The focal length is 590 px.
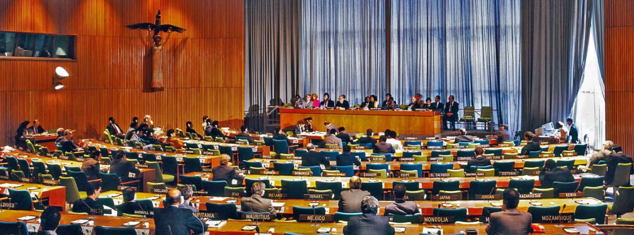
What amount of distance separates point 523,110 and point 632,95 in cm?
475

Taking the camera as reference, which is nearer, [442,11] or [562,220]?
[562,220]

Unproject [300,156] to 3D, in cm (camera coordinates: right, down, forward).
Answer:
(-33, 79, 1184)

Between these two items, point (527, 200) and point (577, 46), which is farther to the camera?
point (577, 46)

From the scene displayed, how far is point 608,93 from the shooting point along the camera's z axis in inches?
599

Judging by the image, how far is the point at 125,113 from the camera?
65.3 feet

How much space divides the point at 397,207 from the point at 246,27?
55.8ft

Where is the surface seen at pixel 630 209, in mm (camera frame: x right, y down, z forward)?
(4322, 1266, 8125)

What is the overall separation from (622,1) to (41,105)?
54.2 feet

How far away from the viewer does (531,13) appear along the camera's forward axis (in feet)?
62.3

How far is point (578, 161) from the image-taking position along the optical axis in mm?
11062

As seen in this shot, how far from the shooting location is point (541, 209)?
6559 mm

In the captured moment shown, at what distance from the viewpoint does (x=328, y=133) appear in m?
14.7

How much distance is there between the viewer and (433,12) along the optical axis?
20.9 meters

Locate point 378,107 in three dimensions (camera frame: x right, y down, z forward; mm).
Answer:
(2103, -344, 20062)

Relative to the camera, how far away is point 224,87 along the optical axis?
21438 millimetres

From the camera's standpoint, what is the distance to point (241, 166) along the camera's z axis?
1309 cm

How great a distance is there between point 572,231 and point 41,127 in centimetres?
1513

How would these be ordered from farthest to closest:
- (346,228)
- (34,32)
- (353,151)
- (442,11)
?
(442,11)
(34,32)
(353,151)
(346,228)

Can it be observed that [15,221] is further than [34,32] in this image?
No

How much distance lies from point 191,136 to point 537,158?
9.25 meters

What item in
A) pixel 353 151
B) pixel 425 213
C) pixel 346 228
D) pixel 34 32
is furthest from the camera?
pixel 34 32

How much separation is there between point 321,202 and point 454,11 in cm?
1467
